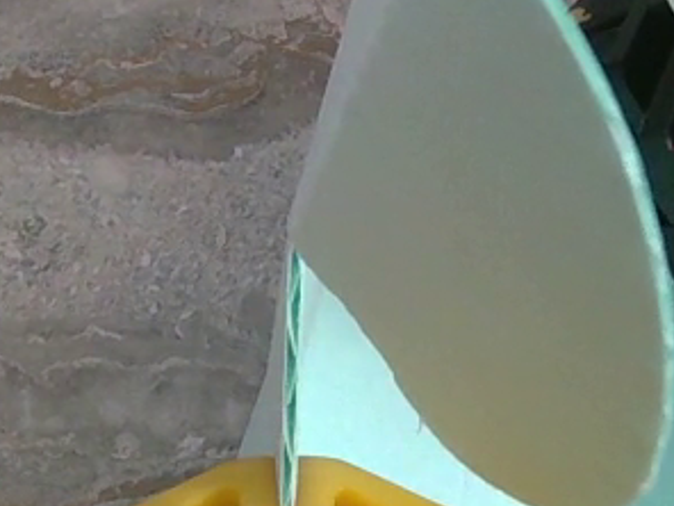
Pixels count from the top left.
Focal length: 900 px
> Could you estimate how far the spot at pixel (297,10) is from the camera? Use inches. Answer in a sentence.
Relative to the camera, the spot at pixel (297,10) sits at a depth of 11.7in.
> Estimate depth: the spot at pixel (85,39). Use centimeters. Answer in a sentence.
The spot at pixel (85,39) has a depth from the camera of 25.5cm.
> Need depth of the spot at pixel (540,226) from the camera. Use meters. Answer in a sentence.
The spot at pixel (540,226) lies at roughly 0.062m from the camera.
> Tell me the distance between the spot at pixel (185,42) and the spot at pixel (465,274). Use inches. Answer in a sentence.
The straight-line distance between the spot at pixel (185,42) and the spot at pixel (465,274) is 8.6in.
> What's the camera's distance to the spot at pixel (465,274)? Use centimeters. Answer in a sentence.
The camera sees the spot at pixel (465,274) at a depth of 6.9cm.
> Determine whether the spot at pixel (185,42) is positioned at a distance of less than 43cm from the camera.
Yep
